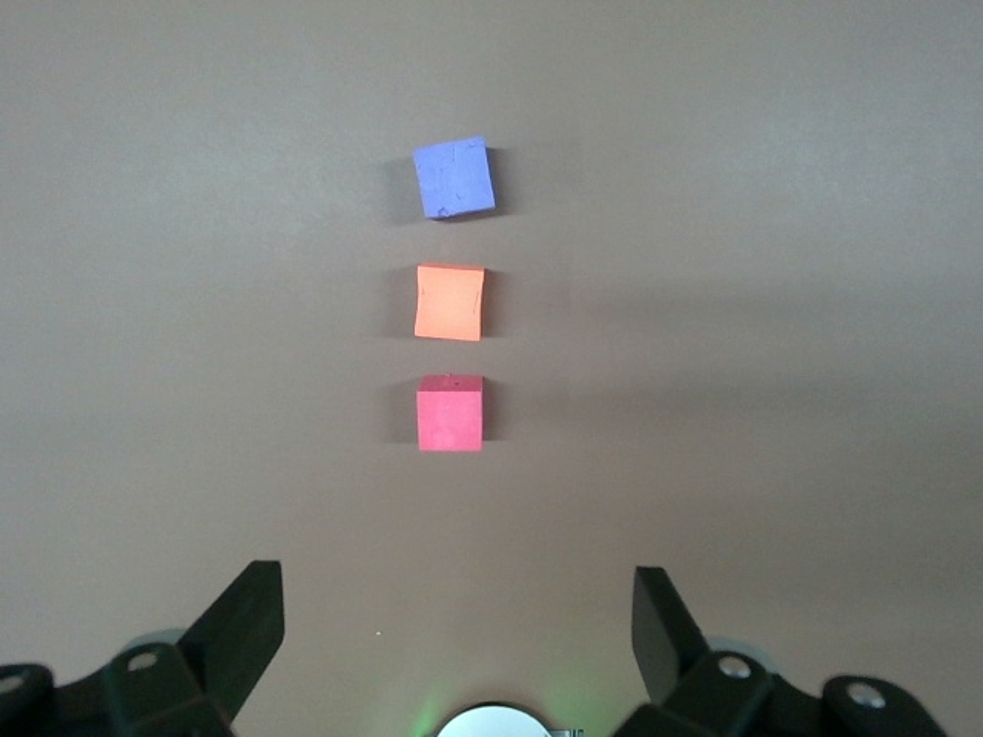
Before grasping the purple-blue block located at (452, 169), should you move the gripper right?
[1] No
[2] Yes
[1]
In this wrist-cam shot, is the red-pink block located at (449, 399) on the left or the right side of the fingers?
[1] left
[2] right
[1]
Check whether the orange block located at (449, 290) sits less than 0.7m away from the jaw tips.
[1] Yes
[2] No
[1]
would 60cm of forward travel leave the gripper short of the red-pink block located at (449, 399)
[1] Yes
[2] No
[2]
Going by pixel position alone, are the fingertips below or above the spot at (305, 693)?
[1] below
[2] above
[2]
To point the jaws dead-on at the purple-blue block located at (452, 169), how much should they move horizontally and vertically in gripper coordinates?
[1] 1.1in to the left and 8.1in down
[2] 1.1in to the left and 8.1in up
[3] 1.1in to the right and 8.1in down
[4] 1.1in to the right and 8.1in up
[2]
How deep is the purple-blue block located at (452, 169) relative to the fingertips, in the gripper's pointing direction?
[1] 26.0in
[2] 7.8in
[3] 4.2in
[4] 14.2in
[4]
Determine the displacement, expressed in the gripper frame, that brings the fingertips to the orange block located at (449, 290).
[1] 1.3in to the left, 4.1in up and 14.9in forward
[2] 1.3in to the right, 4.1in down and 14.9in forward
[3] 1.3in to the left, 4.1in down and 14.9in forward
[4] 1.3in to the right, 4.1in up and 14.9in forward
[1]
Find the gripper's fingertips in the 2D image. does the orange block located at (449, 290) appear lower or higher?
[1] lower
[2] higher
[2]
